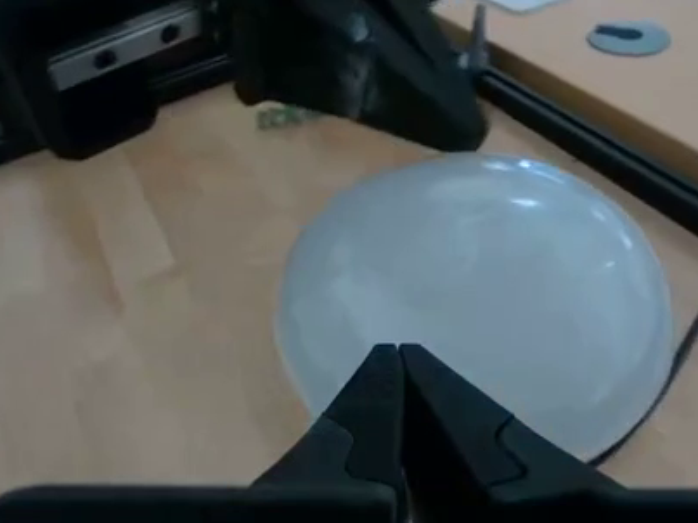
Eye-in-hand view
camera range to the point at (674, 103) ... 467 mm
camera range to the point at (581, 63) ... 528 mm
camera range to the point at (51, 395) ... 332 mm
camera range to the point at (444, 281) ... 149 mm
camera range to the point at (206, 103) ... 556 mm
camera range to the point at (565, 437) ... 128 mm
